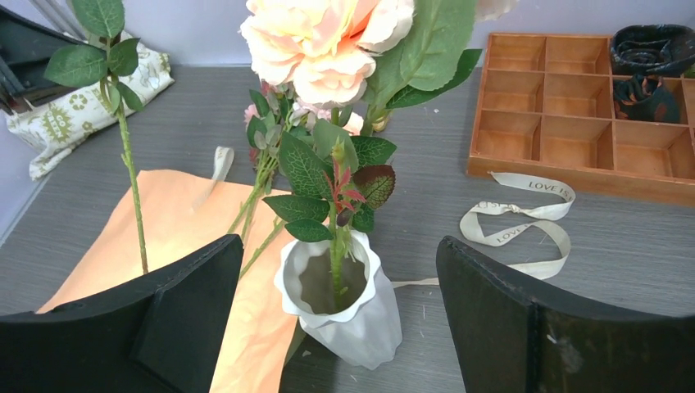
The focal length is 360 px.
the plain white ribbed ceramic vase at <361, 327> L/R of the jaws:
right
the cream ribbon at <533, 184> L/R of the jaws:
right
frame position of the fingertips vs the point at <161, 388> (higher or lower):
higher
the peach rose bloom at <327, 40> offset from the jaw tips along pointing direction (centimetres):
5
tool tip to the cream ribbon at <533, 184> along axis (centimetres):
24
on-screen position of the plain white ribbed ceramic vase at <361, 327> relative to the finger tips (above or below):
below
